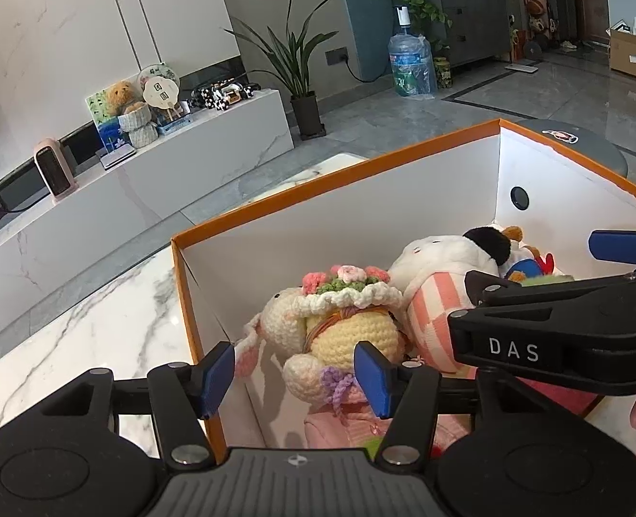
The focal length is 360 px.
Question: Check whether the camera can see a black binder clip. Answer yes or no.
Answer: No

